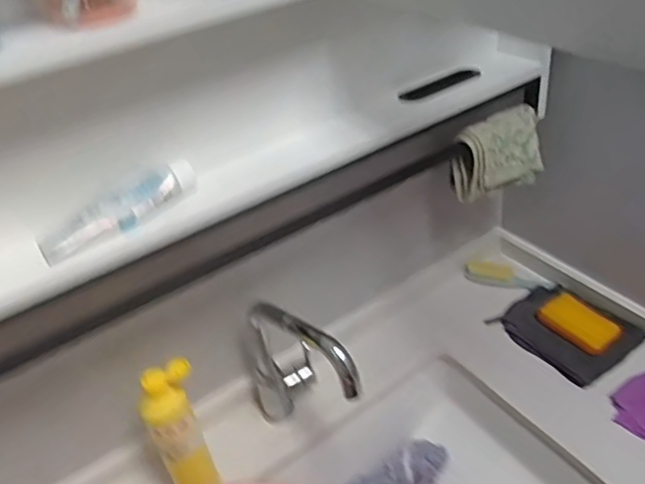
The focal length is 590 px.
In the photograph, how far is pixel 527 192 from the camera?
964 millimetres

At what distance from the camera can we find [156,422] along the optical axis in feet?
2.202

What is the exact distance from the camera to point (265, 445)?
0.873 meters

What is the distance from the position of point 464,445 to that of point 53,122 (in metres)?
0.708

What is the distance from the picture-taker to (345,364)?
0.669m

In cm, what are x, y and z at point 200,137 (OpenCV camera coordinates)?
(-13.6, -11.6, 65.9)

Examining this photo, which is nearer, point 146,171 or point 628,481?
point 146,171

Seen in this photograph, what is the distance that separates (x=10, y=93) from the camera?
1.859 ft

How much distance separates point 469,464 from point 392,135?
49.5 cm

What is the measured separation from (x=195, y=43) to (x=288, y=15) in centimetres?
10.2

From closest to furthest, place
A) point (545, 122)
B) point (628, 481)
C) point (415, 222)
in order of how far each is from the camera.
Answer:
1. point (628, 481)
2. point (545, 122)
3. point (415, 222)

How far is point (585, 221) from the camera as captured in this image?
905 mm

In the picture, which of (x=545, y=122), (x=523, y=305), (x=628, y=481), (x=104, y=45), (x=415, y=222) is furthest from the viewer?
(x=415, y=222)

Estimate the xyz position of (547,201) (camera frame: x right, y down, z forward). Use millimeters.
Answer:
(364, -65, 947)

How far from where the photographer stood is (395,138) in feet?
2.551

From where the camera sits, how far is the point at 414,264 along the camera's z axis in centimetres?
113.6

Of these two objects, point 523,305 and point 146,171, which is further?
point 523,305

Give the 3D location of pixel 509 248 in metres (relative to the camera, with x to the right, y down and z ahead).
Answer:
(0.339, 0.012, 1.065)

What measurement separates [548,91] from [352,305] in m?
0.543

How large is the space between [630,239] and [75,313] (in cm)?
75.9

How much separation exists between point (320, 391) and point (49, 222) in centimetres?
45.6

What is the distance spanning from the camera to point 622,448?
0.768 meters

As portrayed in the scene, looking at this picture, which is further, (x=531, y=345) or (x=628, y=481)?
(x=531, y=345)
